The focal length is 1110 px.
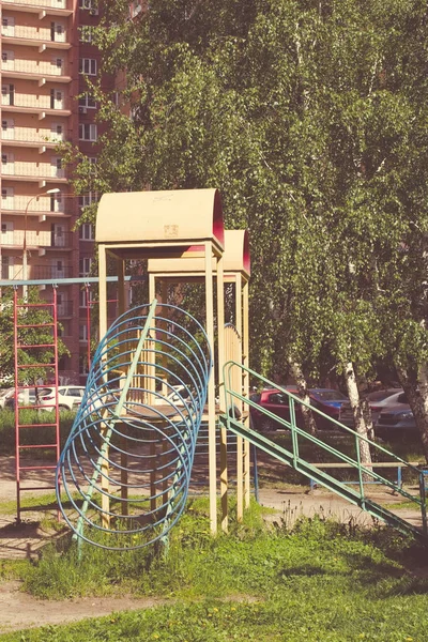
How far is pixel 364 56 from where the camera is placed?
2048cm

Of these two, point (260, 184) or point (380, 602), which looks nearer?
point (380, 602)

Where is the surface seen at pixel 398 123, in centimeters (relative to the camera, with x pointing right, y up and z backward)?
(317, 339, -1909)

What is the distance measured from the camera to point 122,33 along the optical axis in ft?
87.2

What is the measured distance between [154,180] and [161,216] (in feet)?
29.8

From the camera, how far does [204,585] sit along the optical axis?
1081 cm

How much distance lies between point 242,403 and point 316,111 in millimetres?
5916

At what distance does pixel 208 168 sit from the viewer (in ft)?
64.1

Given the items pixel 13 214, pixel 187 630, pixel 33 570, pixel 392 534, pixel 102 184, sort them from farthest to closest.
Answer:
pixel 13 214 > pixel 102 184 > pixel 392 534 > pixel 33 570 > pixel 187 630

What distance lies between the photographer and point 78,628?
29.7ft

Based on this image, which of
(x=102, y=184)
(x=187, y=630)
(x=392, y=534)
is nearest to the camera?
(x=187, y=630)

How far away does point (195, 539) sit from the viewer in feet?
40.3

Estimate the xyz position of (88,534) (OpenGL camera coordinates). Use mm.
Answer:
(-1349, -2290, -11930)

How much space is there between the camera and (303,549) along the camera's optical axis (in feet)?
42.0

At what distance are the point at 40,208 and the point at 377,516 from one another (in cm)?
6215

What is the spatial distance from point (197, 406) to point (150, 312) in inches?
46.0

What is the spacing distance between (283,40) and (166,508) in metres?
10.4

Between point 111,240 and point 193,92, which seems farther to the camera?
point 193,92

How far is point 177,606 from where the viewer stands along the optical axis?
975 cm

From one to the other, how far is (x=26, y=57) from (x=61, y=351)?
4032 cm

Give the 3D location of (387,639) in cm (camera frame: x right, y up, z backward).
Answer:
(134, -246, -860)

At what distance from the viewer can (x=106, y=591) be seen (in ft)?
35.0

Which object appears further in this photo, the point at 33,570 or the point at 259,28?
the point at 259,28
